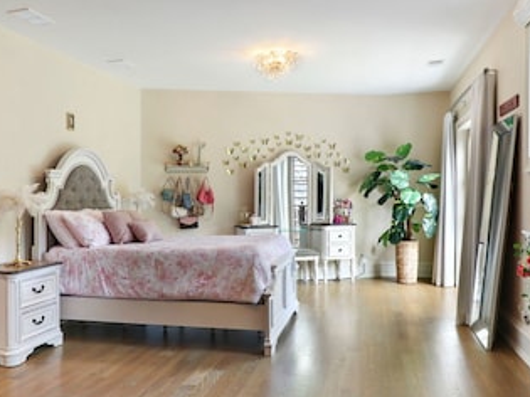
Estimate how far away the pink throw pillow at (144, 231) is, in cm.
530.5
